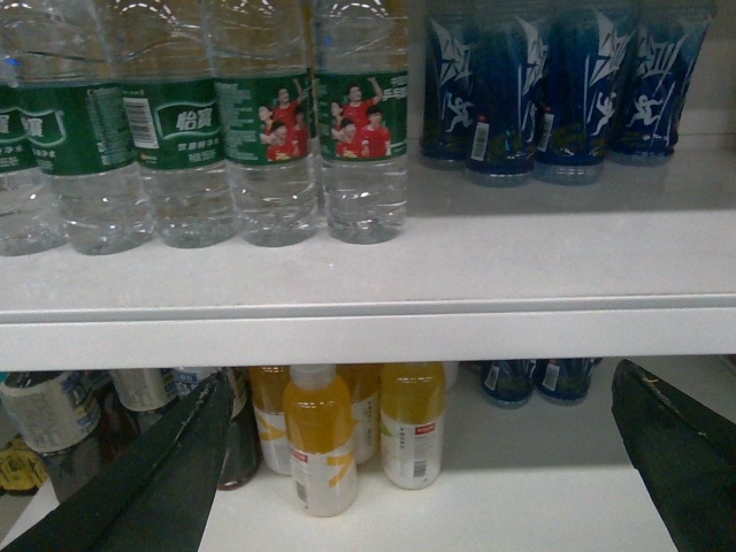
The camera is 45.0 cm above the shelf.
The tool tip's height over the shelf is 37.8 cm.
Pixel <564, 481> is 0.0 cm above the shelf.
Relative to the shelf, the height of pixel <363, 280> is 29.8 cm.
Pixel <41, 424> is 13.4 cm above the shelf.
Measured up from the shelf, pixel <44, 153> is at 37.0 cm.
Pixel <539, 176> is 30.1 cm above the shelf.
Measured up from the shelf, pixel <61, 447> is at 10.4 cm.
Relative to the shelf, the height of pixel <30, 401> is 16.0 cm.
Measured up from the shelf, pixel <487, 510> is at 0.0 cm.
